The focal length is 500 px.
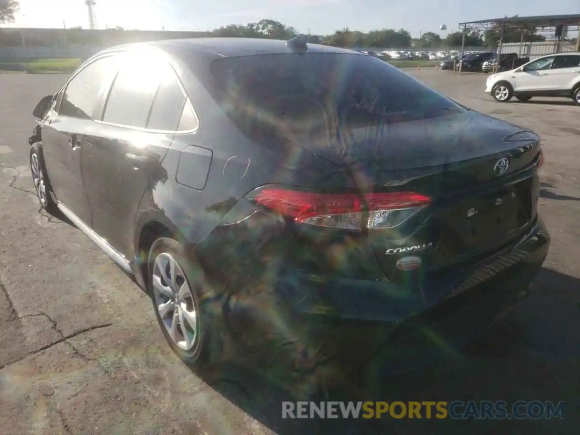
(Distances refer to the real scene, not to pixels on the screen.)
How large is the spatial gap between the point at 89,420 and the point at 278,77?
6.62 ft

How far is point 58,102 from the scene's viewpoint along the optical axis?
4.43 meters

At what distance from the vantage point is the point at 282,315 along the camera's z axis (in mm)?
2037

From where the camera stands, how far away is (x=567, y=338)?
9.90ft

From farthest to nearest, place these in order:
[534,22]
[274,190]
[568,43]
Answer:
1. [568,43]
2. [534,22]
3. [274,190]

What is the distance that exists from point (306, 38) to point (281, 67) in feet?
2.11

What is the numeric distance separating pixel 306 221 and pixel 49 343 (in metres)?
2.03

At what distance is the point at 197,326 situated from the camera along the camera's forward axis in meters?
2.56

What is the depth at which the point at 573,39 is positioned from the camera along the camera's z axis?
122 ft

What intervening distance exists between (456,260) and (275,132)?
99cm

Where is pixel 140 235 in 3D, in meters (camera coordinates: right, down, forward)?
(-0.87, 0.11, 2.89)

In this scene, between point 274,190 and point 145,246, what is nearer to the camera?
point 274,190

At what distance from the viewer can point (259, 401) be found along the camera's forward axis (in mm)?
2553

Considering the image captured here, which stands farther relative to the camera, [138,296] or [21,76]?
[21,76]

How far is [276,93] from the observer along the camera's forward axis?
2578 mm

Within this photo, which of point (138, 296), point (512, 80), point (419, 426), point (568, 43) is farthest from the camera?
point (568, 43)

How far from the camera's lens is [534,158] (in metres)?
2.55

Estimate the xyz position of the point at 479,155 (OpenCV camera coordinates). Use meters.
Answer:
(0.84, -0.27, 2.18)

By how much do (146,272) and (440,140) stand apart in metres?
1.86

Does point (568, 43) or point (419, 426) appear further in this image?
point (568, 43)

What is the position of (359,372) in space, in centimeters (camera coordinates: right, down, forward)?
(29, 66, 211)

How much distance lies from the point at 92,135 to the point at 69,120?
70 cm

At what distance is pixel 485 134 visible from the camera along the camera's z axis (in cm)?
243
